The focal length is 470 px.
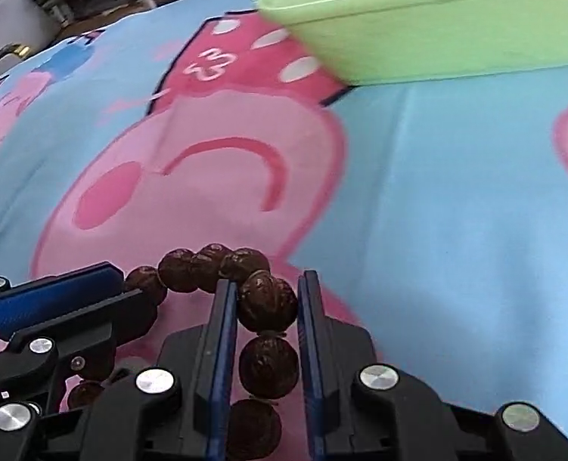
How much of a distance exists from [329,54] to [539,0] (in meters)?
0.098

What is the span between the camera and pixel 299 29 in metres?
0.186

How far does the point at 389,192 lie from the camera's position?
166 millimetres

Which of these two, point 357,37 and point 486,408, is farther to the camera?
point 357,37

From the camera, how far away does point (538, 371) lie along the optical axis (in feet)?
0.348

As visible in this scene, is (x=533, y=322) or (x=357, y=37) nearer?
(x=533, y=322)

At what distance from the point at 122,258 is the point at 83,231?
0.042 m

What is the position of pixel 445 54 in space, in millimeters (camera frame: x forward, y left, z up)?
(178, -69, 73)

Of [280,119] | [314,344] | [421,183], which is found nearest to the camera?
[314,344]

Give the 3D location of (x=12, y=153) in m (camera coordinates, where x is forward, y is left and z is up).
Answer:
(0.348, 0.235, 0.062)

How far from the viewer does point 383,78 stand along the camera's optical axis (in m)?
0.204

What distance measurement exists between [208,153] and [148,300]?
0.314 ft

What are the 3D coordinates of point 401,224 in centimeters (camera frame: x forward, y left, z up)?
(15.5, -4.0, 0.1)

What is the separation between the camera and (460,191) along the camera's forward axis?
6.02 inches

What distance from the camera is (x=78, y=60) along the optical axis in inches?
17.47

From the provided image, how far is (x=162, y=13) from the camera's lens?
1.444ft

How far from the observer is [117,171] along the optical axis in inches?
9.91

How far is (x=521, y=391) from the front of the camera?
0.346 feet

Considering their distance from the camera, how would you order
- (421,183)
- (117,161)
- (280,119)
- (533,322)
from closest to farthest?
(533,322), (421,183), (280,119), (117,161)

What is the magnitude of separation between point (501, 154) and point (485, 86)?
0.043 meters

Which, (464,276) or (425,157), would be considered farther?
(425,157)

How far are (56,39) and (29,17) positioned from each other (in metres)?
0.167

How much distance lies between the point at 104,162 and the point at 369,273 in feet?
0.619
